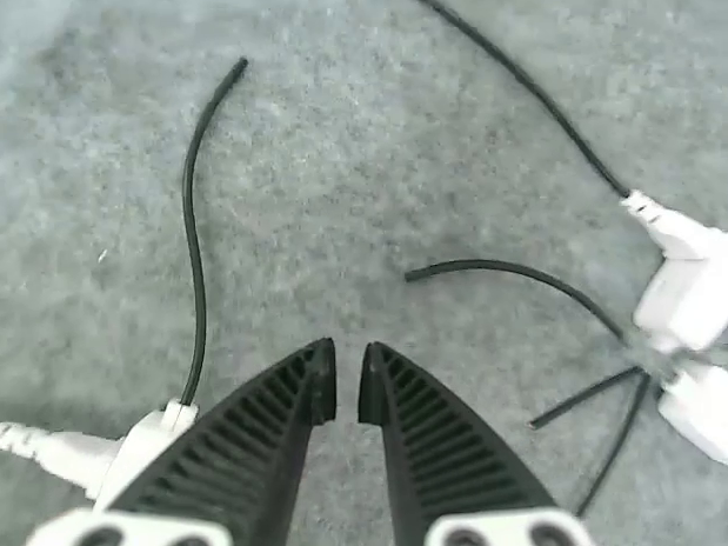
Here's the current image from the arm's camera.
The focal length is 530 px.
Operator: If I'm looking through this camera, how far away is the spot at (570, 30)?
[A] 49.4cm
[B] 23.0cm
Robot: B
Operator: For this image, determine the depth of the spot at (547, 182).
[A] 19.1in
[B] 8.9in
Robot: B
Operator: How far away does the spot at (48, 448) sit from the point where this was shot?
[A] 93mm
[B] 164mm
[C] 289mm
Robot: B
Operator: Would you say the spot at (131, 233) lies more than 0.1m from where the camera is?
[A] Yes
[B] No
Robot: A
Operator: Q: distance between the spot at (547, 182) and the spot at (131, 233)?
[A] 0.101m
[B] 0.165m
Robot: B
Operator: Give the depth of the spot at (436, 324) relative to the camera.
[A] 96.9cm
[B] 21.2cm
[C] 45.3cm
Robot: B
